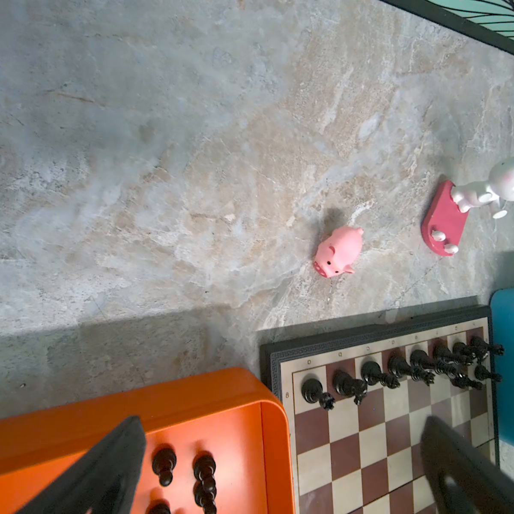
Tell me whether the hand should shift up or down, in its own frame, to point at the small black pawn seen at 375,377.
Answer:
down
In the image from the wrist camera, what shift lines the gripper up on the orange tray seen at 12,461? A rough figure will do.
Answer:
left by 121 millimeters; down by 44 millimeters
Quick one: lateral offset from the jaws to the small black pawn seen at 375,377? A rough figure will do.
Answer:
right by 82 millimeters
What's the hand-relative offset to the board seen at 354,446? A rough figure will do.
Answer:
right by 66 millimeters; down by 161 millimeters; forward by 99 millimeters
